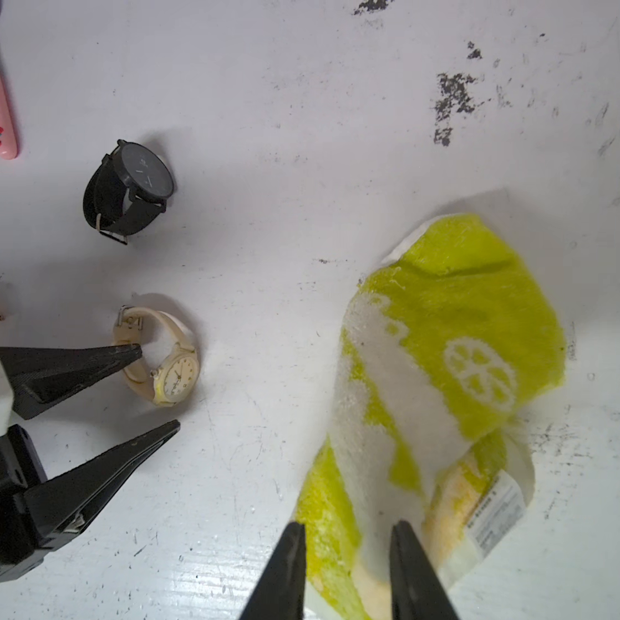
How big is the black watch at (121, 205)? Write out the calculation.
Real size: about 6.5 cm
Edges: (104, 235), (152, 152)
Apparent size = sqrt((152 - 104)^2 + (235 - 152)^2) = 96 px
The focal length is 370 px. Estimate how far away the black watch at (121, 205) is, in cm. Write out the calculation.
Depth = focal length * real size / apparent size = 370 * 6.5 / 96 = 25.1 cm
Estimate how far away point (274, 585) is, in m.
0.072
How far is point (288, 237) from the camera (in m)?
0.259
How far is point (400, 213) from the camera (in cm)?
24.5
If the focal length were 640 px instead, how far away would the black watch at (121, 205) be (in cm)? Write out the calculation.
Depth = focal length * real size / apparent size = 640 * 6.5 / 96 = 43.3 cm
